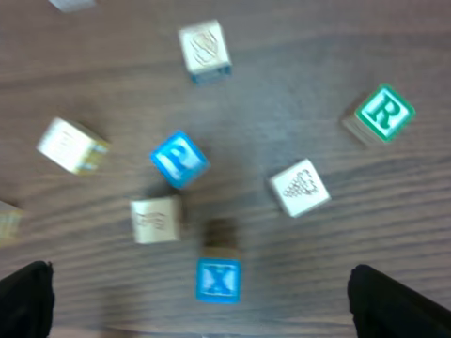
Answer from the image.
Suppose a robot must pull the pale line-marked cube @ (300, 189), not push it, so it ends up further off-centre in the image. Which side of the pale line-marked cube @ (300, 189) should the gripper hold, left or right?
Right
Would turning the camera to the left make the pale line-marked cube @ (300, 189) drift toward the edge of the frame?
Yes
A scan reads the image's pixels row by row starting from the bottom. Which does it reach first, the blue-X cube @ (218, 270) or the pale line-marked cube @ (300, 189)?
The blue-X cube
